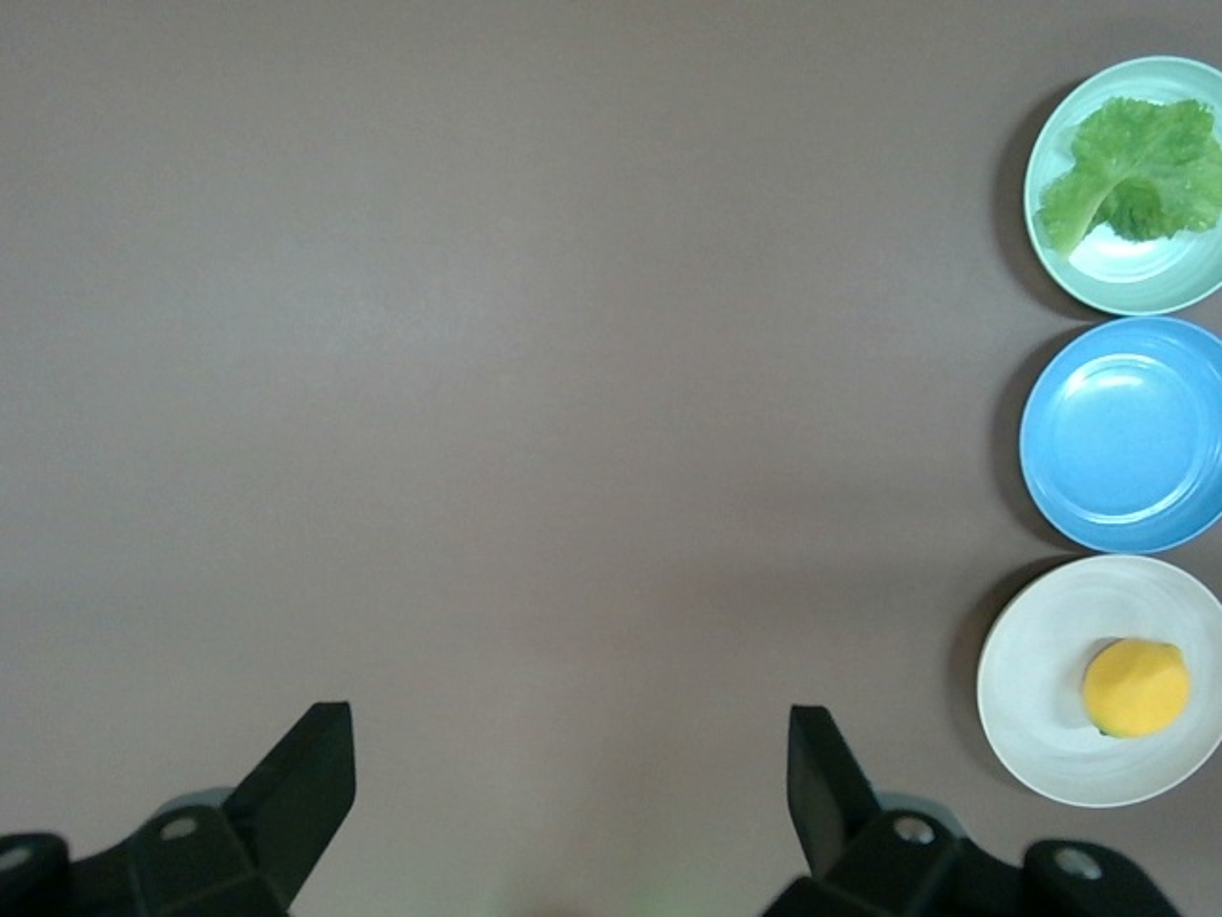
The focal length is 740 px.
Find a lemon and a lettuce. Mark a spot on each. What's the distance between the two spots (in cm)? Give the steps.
Lemon: at (1135, 686), depth ~ 60.9 cm
Lettuce: at (1142, 163), depth ~ 58.5 cm
Difference across the image ~ 42.5 cm
Depth difference = 60.9 - 58.5 = 2.4 cm
Straight-line distance = sqrt(difference across the image**2 + depth difference**2) = sqrt(42.5**2 + 2.4**2) = 42.6 cm
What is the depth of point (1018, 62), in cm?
59.7
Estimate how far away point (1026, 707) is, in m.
0.65
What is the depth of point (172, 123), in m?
0.60
